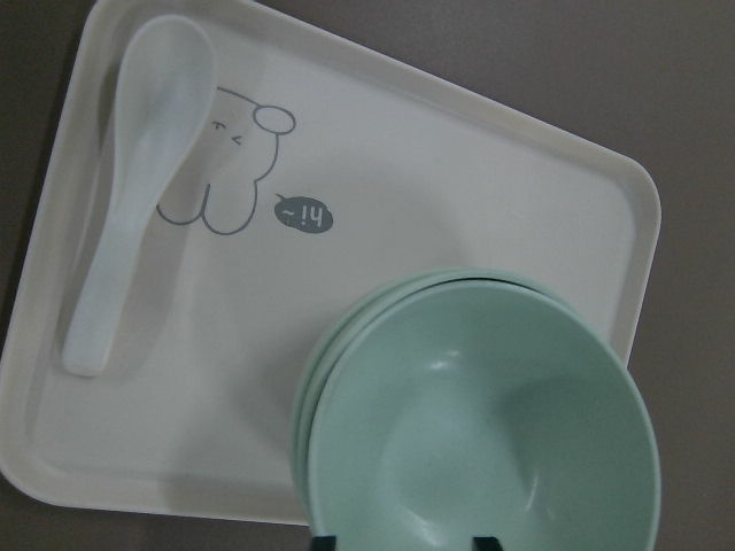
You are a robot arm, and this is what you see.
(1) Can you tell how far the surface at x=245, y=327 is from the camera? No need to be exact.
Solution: 25 cm
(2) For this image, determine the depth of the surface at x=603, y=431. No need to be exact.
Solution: 23 cm
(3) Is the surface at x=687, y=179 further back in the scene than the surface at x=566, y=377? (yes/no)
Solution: yes
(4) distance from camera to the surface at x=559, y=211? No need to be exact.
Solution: 30 cm
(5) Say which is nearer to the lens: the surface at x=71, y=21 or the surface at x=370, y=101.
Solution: the surface at x=71, y=21
